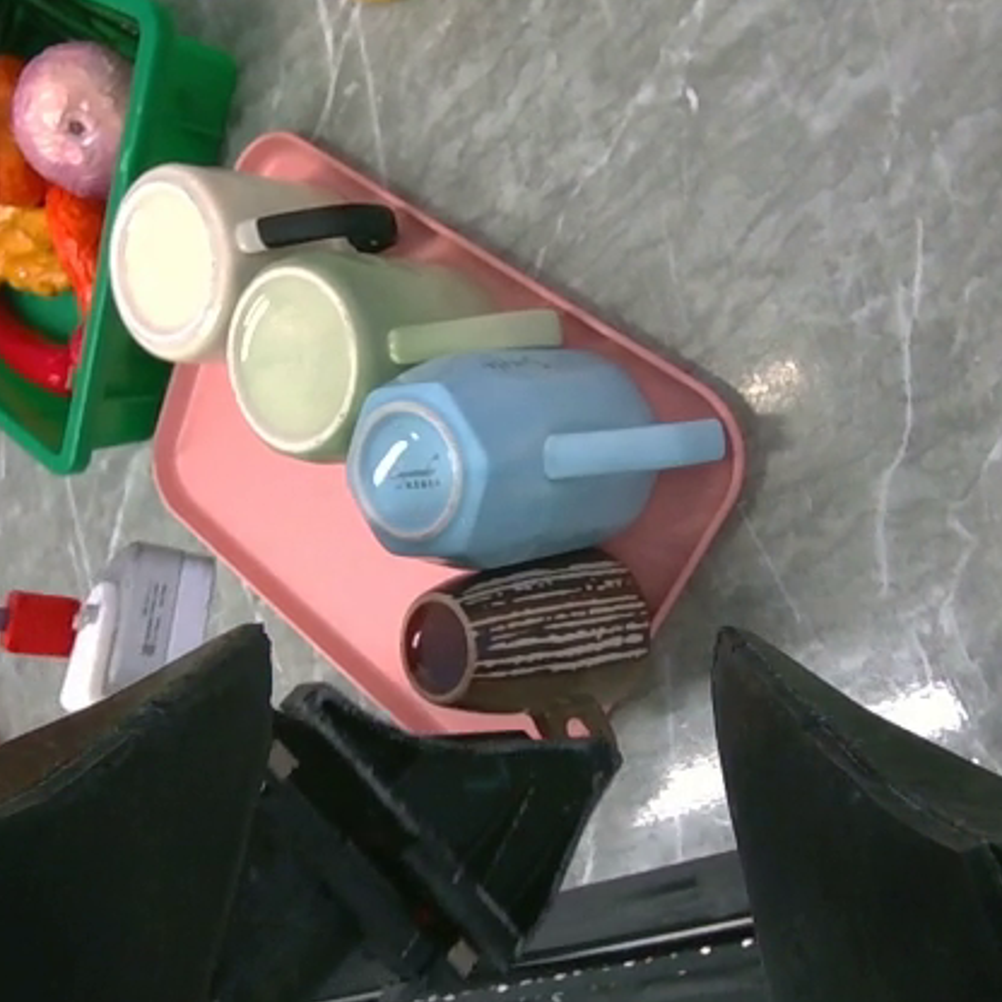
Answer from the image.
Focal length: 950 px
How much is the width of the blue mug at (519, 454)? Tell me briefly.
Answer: roughly 7.5 cm
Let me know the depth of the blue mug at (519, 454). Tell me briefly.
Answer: Depth: 31.0 cm.
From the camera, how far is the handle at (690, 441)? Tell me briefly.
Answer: 32.8 cm from the camera.
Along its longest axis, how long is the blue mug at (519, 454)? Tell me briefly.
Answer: It measures roughly 13.4 cm.
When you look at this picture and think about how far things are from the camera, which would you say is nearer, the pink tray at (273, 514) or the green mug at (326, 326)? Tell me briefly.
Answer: I'd say the green mug.
